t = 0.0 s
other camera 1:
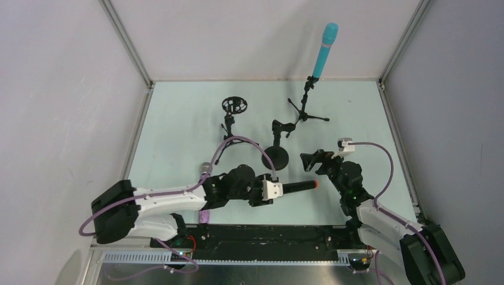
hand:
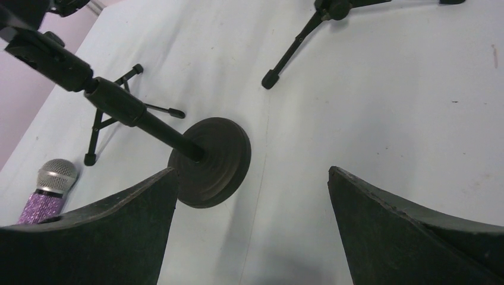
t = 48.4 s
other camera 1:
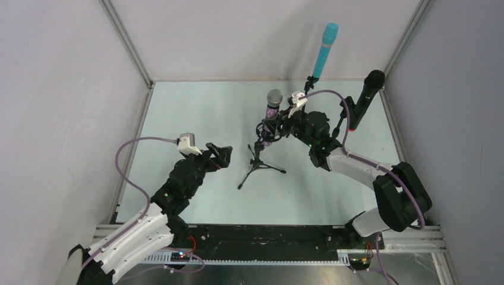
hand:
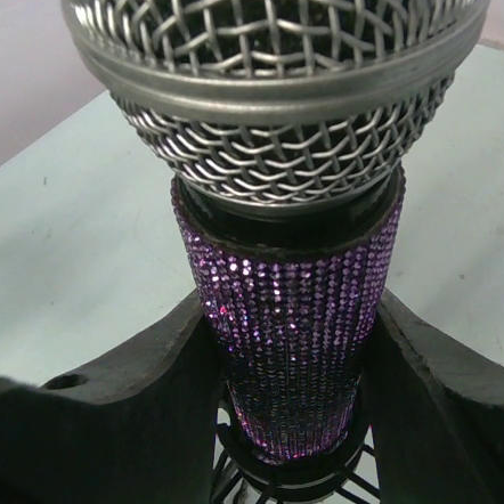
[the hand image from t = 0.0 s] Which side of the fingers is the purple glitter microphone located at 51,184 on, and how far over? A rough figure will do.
Estimate: 31 cm to the left.
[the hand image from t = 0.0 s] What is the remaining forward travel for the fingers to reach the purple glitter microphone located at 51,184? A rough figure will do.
11 cm along the approach axis.
